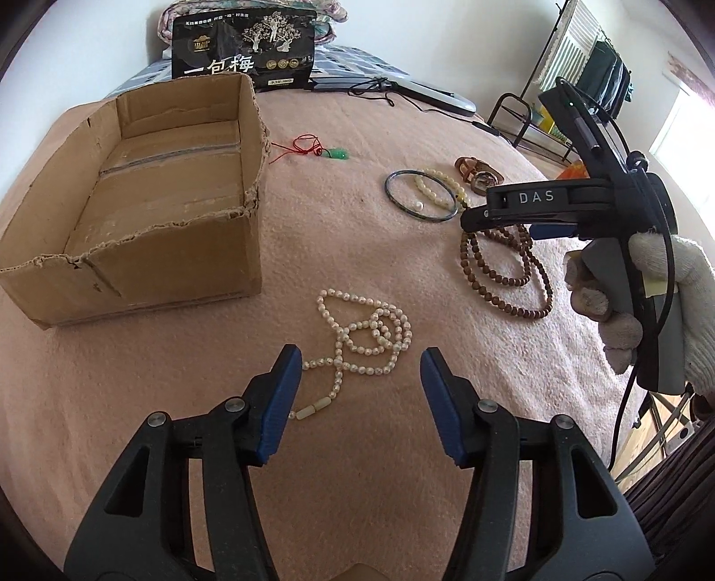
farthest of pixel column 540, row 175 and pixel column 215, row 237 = pixel column 540, row 175
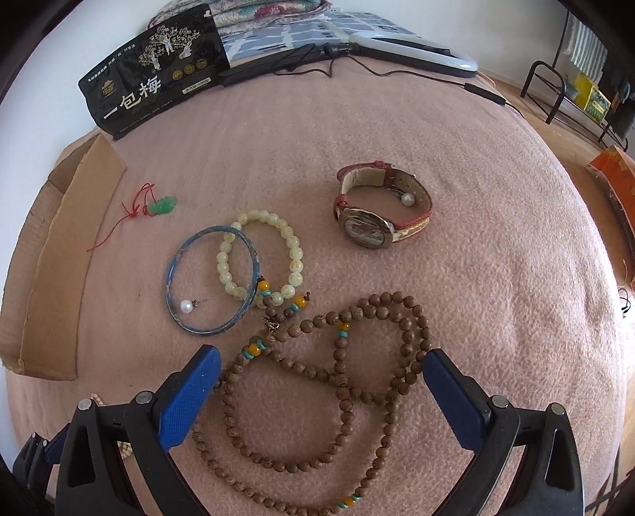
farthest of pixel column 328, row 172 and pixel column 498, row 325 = pixel column 328, row 172
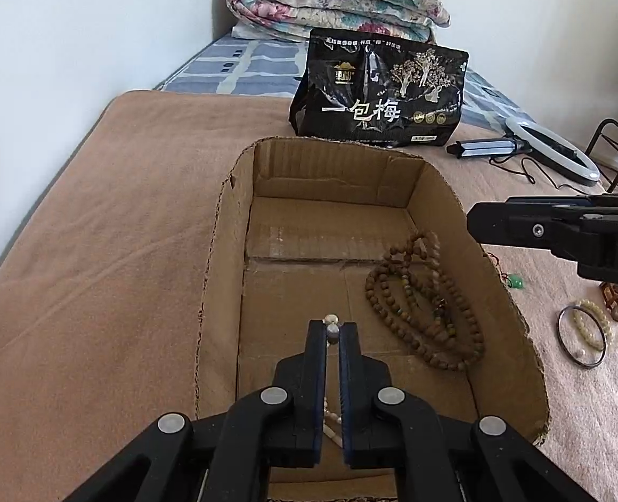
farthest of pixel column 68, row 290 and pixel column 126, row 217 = pixel column 126, row 217
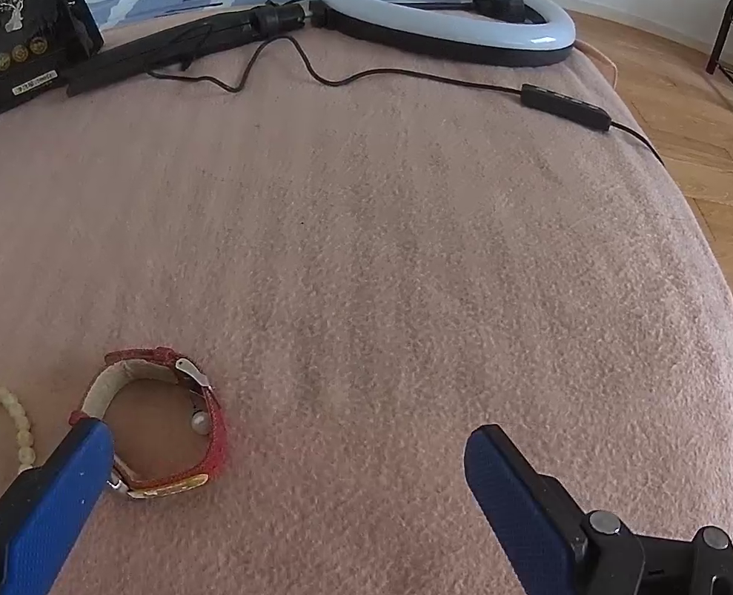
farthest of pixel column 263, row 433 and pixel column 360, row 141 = pixel column 360, row 141
